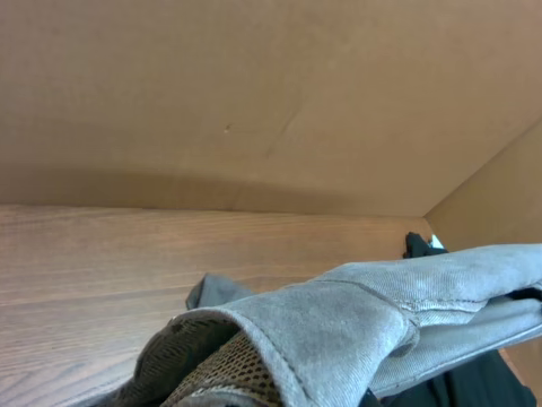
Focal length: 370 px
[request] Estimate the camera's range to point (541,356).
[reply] I'd estimate 80.5 cm.
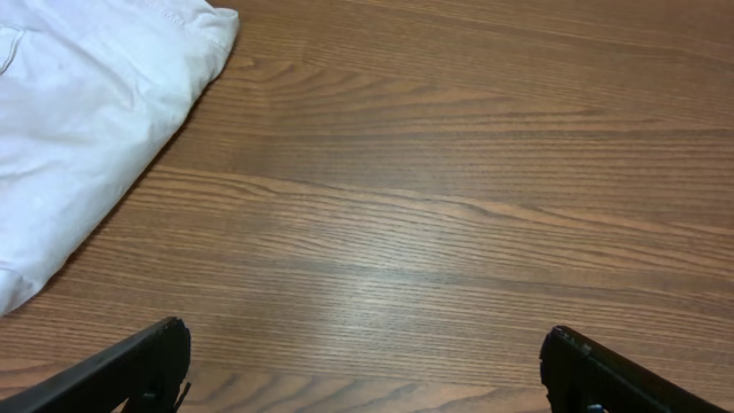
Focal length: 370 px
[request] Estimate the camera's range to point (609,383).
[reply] I'd estimate 7.0 cm.
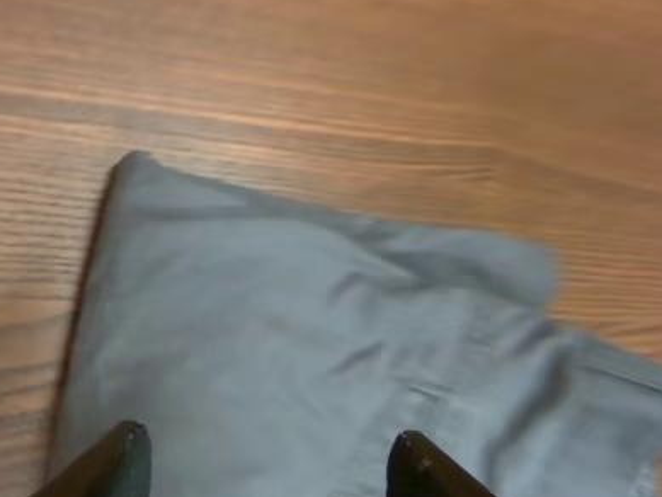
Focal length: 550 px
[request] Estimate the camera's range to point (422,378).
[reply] I'd estimate 30.0 cm.
